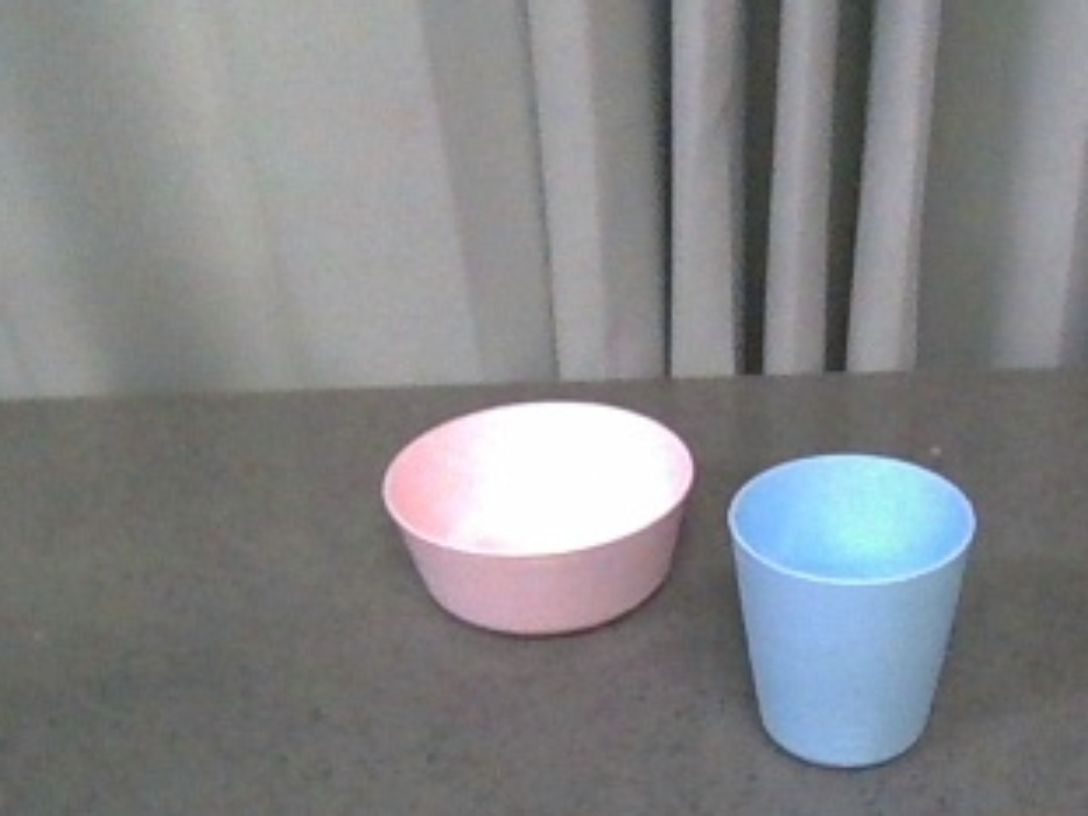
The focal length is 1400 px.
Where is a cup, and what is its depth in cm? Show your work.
Pixel: (851, 548)
Endpoints: (851, 457), (851, 765)
Size in the image = 765 - 457 = 308 px
True size ≈ 10.2 cm
Distance = focal length · true size / size in the image = 1400 · 10.2 / 308 = 46.4 cm
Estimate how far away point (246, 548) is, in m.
0.58
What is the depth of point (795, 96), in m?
0.62
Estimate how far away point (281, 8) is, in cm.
61.0
